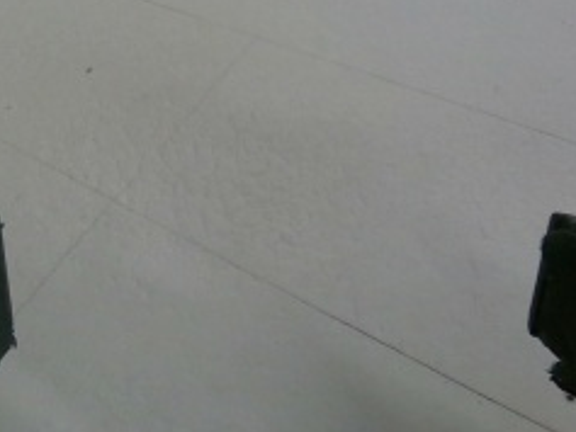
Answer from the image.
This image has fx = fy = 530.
Input: Can you tell how far pixel (x=419, y=263) is from the camera in inches?
Output: That's 6.4 inches.
Input: Can you tell how far pixel (x=506, y=163) is from the camera in inches?
Output: That's 7.2 inches.
Input: Can you tell how far pixel (x=462, y=350) is from the camera in inches?
Output: That's 5.9 inches.
Input: Can you tell how far pixel (x=499, y=127) is from the camera in inches?
Output: That's 7.5 inches.
Input: Can you tell how far pixel (x=229, y=185) is from the camera in inches?
Output: That's 6.9 inches.
Input: Can you tell how far pixel (x=312, y=239) is from the camera in inches?
Output: That's 6.6 inches.
Input: Depth to pixel (x=25, y=40), please. (Unit: inches)
Output: That's 8.5 inches.
